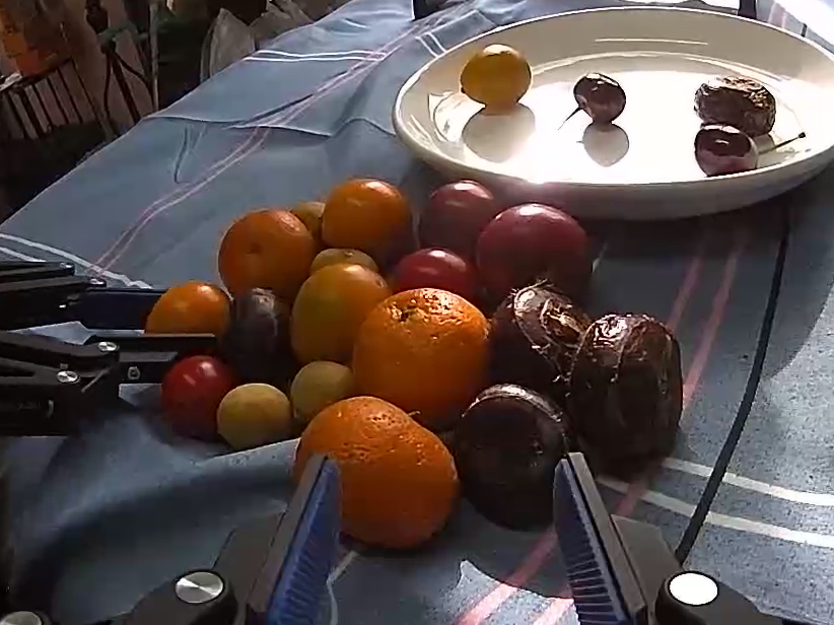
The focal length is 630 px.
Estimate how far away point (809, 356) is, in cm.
18.3
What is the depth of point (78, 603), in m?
0.148
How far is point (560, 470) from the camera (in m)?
0.116
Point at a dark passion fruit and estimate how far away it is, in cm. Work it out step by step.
Position in the image: (511, 448)
Edges: (488, 518), (527, 388)
Apparent size = sqrt((527 - 488)**2 + (518 - 388)**2) = 136 px
Physical size ~ 3.8 cm
Distance = focal length * physical size / apparent size = 630 * 3.8 / 136 = 17.6 cm
